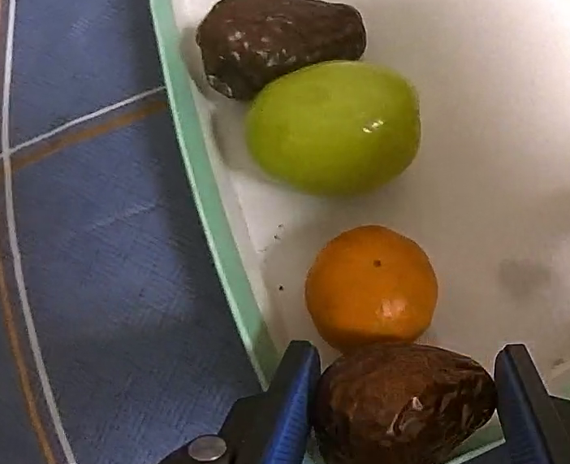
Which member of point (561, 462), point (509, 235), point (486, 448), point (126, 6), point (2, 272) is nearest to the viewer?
point (561, 462)

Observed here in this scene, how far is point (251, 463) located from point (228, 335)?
7.8 centimetres

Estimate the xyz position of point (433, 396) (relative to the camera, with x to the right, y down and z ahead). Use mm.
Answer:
(30, 35, 99)

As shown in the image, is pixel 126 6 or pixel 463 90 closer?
pixel 463 90

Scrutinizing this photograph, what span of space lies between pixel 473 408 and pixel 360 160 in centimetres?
6.9

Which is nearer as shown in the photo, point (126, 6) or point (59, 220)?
point (59, 220)

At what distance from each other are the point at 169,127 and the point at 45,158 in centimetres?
5.4

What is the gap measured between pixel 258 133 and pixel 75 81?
0.326ft

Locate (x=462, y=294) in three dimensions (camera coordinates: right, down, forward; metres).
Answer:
(0.054, 0.020, 0.147)

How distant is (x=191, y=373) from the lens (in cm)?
15.3

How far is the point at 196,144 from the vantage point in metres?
0.144

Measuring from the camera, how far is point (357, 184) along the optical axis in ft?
0.443

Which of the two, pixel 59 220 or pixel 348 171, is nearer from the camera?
pixel 348 171

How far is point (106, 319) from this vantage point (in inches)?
6.33

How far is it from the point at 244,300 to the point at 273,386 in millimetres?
35

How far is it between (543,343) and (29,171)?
7.72 inches

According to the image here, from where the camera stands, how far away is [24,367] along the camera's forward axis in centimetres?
16.0

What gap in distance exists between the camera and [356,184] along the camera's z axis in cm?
13.5

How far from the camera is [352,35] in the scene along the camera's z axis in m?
0.153

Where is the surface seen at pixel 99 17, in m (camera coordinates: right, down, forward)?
(-0.085, -0.090, 0.192)

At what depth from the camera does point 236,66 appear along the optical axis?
14.4 cm

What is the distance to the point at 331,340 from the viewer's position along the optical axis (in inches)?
5.10

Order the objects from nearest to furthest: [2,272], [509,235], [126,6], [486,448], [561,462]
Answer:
[561,462] → [486,448] → [509,235] → [2,272] → [126,6]
